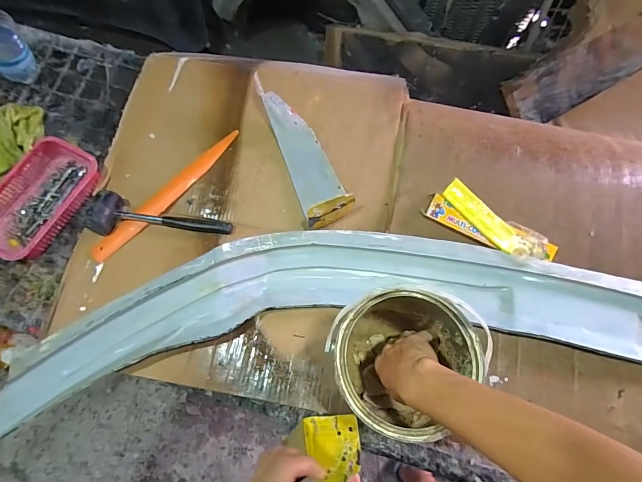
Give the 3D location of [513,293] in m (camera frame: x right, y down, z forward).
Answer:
(0.319, 0.087, 0.596)

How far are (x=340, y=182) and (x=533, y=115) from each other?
45.71 inches

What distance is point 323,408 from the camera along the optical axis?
0.565m

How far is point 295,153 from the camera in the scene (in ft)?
2.276

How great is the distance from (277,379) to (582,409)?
1.558 ft

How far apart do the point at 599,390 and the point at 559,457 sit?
0.401 meters

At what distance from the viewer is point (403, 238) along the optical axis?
2.055ft

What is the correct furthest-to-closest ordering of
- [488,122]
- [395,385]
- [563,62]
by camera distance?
[563,62] > [488,122] > [395,385]

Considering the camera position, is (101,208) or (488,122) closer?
(101,208)

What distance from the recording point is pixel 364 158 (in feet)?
2.312

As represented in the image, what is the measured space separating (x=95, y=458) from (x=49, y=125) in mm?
1056

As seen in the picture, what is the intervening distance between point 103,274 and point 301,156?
1.375ft

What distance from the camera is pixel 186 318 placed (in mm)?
591

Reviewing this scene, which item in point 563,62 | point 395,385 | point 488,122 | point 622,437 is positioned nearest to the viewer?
point 395,385

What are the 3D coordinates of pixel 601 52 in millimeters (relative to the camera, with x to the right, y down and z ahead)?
(984, -663, 1272)

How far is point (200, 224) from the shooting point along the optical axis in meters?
0.662

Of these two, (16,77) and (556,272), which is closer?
(556,272)

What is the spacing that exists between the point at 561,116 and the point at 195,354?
1.594 meters

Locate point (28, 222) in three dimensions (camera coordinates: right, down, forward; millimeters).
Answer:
(-555, -35, 680)

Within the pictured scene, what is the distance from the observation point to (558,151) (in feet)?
2.238

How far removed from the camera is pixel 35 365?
1.901ft

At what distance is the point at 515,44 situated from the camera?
1420 millimetres

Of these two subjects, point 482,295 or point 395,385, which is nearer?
point 395,385
